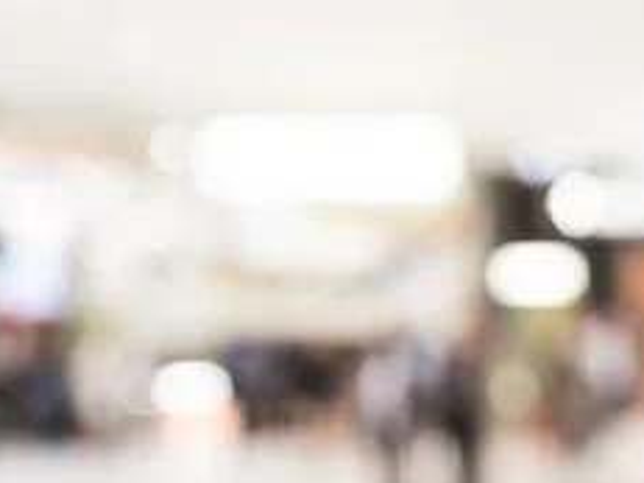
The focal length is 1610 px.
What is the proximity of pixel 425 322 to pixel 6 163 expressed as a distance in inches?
307

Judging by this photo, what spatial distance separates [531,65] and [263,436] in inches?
361

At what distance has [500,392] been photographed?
813 inches

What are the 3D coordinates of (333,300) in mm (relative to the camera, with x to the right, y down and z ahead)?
(179, 953, 26163)

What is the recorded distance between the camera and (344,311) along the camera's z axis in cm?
2626

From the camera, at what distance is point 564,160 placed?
85.7 ft

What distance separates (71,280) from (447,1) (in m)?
11.5

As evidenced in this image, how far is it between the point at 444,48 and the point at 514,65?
50.5 inches

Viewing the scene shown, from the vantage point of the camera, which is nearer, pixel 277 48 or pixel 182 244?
pixel 277 48

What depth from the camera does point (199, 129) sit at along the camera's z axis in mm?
22327

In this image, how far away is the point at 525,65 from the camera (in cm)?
1746

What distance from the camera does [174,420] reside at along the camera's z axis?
28.0 m

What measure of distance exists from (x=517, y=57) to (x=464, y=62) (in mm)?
649

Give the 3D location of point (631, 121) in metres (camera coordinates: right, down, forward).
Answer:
(4.13, -1.60, 21.65)

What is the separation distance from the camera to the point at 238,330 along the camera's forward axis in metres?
25.8

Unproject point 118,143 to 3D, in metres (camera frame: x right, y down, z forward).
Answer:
(-2.86, -1.37, 22.57)

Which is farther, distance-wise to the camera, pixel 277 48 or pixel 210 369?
pixel 210 369

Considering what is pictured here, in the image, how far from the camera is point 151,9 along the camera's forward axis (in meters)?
14.5

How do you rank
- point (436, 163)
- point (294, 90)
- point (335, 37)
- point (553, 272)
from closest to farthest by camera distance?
1. point (335, 37)
2. point (294, 90)
3. point (436, 163)
4. point (553, 272)

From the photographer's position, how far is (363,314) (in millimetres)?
26346

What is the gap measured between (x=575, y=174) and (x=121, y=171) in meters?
9.04

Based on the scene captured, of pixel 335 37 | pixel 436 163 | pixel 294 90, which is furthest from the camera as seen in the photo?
pixel 436 163
